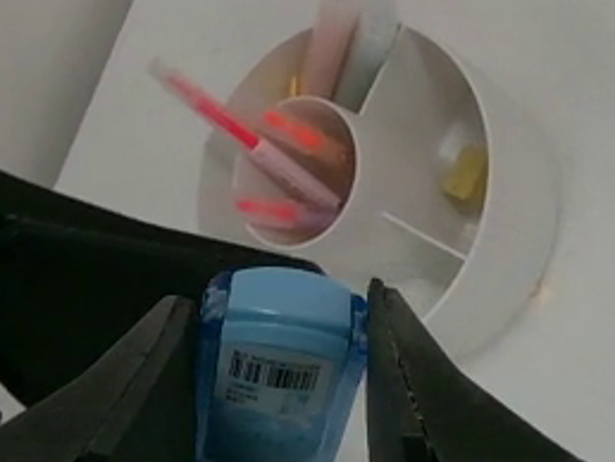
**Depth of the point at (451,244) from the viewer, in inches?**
14.7

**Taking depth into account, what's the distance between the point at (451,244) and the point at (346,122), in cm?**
6.5

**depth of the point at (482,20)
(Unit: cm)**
46.6

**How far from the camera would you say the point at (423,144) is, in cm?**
39.7

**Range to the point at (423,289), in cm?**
38.5

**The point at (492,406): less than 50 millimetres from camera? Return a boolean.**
false

